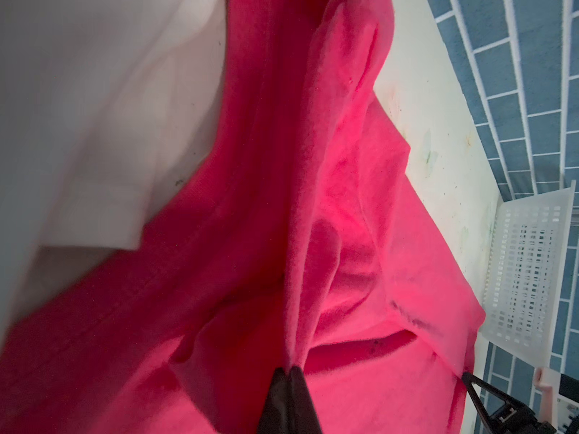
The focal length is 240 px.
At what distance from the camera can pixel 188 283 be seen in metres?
0.10

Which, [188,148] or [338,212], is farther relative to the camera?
[338,212]

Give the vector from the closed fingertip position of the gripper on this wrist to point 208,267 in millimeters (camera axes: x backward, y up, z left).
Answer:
(-17, 36, 35)

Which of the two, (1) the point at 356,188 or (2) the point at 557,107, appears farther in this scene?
(2) the point at 557,107

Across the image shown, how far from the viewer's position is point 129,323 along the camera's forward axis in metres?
0.09

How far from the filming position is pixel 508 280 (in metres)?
0.50

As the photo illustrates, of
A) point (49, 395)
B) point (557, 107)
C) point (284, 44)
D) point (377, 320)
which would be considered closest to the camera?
point (49, 395)

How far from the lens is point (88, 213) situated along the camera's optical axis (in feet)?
0.27

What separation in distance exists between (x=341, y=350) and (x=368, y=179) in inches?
5.01

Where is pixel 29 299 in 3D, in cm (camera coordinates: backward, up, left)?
(-7.4, -2.4, 8.3)

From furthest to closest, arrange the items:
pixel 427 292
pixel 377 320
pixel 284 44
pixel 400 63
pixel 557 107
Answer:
1. pixel 557 107
2. pixel 427 292
3. pixel 400 63
4. pixel 377 320
5. pixel 284 44

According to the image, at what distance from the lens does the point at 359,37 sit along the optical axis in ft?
0.42

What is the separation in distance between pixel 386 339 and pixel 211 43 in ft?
0.86

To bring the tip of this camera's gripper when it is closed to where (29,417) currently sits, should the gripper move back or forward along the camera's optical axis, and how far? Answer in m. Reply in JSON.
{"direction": "back", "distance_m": 0.018}

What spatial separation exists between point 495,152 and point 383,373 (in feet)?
1.61

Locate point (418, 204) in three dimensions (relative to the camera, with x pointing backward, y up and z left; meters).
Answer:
(-0.271, 0.012, -0.142)

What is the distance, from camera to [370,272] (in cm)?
17.9

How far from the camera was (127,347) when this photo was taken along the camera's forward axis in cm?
8.9

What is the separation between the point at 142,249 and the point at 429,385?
1.298ft

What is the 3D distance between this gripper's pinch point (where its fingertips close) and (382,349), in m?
0.18

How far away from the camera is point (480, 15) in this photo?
0.927 feet

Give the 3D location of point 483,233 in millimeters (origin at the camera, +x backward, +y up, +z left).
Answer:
(-526, -34, -419)

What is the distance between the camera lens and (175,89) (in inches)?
3.96

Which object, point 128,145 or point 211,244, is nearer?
point 128,145

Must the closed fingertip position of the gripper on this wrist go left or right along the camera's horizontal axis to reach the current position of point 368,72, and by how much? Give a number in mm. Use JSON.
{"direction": "right", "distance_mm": 45}

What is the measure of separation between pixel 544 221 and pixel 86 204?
2.264ft
